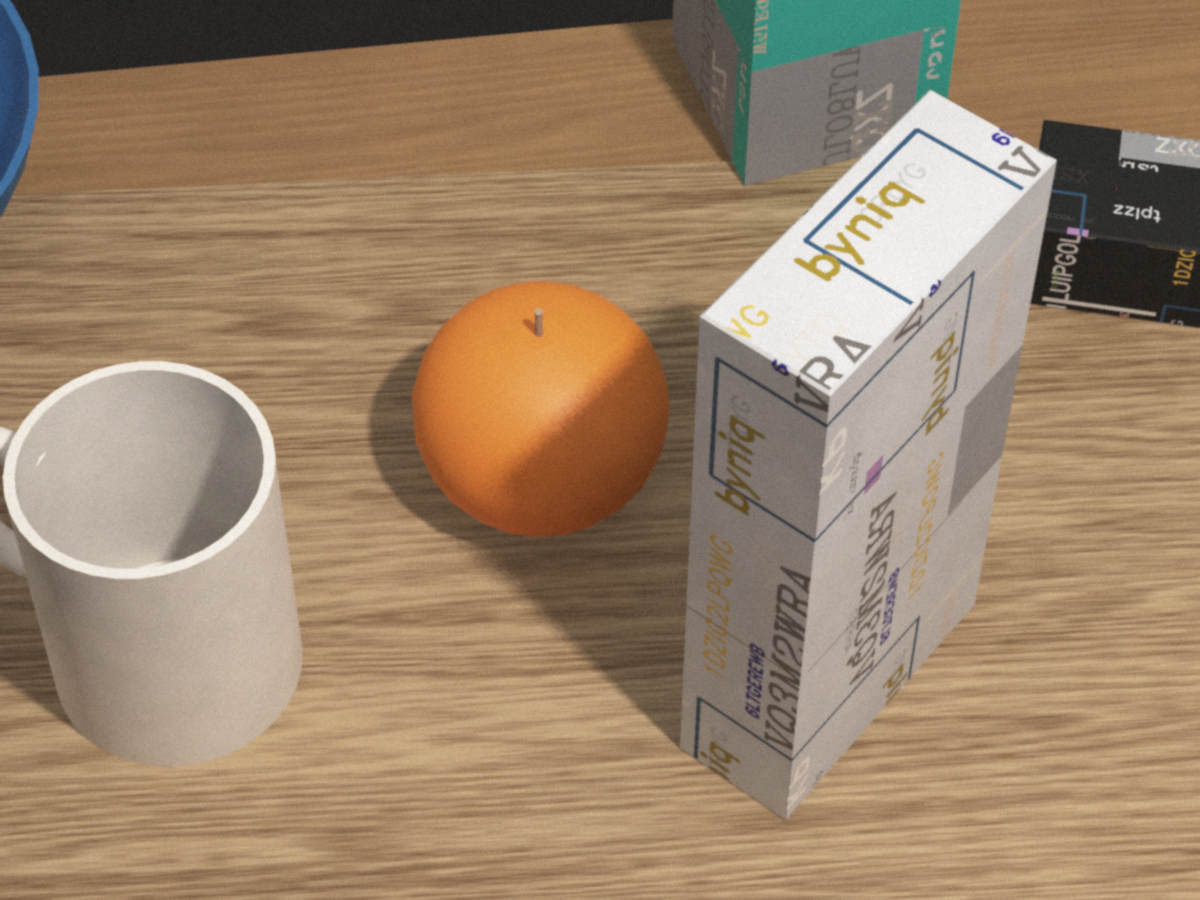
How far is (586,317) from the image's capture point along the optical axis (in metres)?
0.87

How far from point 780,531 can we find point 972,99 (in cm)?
32.0

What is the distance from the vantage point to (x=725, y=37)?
0.96m

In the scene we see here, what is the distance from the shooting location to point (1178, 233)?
36.52 inches

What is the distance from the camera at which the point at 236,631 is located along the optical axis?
0.81 meters

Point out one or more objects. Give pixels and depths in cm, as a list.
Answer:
- box (854, 445): 72.0 cm

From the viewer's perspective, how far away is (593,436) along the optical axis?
0.85 metres

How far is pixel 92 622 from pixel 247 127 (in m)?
0.26

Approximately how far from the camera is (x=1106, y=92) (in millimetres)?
1019

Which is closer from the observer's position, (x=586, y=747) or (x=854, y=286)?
(x=854, y=286)

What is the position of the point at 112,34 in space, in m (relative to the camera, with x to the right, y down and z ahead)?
(-0.365, -0.311, 2.219)

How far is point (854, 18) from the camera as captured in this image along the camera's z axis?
94.2cm

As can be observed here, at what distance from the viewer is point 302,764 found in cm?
85.5

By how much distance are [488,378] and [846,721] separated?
0.466 ft

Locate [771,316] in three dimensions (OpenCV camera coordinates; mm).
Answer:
(41, -32, 700)

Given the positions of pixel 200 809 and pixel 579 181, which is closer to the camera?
pixel 200 809

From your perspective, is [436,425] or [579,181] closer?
[436,425]

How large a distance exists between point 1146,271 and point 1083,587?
11.0 centimetres
